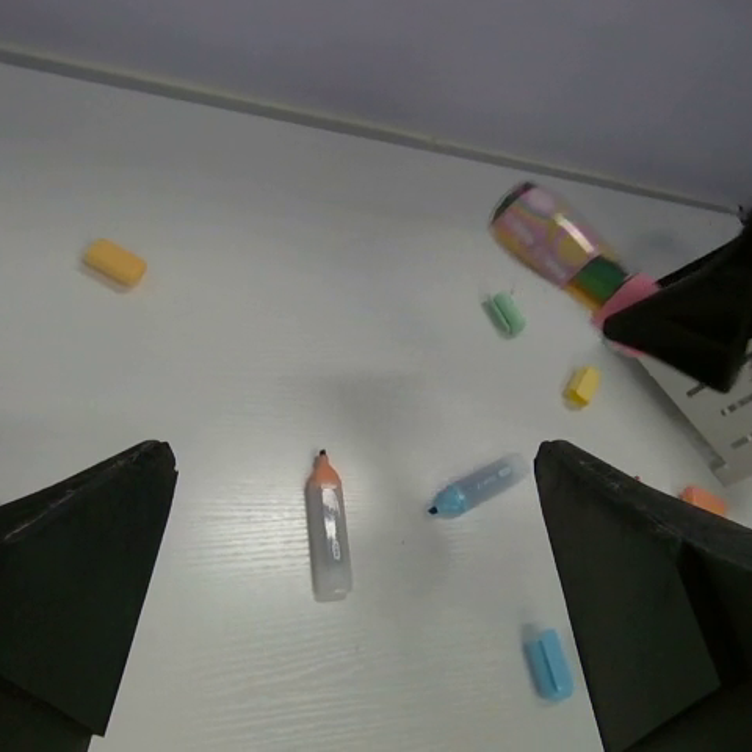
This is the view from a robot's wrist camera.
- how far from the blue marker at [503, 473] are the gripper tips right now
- about 36.0 cm
